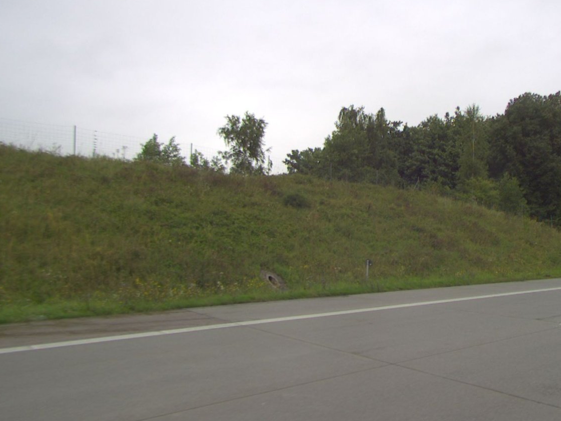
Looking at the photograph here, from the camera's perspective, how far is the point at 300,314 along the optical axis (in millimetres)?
10101

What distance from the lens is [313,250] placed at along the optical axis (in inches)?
812

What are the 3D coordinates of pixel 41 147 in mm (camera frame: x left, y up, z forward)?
(9969, 2513, 22549)

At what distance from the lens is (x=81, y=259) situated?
50.8ft

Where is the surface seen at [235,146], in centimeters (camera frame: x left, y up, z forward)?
(298, 422, 3517)

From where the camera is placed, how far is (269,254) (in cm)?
1916

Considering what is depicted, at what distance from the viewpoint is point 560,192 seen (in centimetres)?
6088

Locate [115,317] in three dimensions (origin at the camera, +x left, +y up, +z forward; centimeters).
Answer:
(320, -202, 1013)

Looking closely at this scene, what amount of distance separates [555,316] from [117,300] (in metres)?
9.50

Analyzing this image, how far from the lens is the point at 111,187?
2094 cm

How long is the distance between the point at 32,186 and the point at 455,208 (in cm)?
2586

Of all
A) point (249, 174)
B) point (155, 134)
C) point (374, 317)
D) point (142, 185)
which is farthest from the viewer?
point (155, 134)

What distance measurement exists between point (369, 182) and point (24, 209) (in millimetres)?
21640

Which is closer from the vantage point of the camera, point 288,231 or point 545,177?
point 288,231

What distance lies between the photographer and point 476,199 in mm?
37542

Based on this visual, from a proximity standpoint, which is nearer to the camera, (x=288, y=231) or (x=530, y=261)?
(x=288, y=231)

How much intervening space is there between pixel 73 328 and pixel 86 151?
53.9 ft

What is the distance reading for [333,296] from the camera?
13657 millimetres

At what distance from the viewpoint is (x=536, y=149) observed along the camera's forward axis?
60.1 m

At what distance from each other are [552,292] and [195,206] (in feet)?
46.1

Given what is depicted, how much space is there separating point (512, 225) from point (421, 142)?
42822 millimetres

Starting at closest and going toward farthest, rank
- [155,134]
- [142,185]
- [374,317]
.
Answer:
[374,317] → [142,185] → [155,134]

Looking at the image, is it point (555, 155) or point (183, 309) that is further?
point (555, 155)
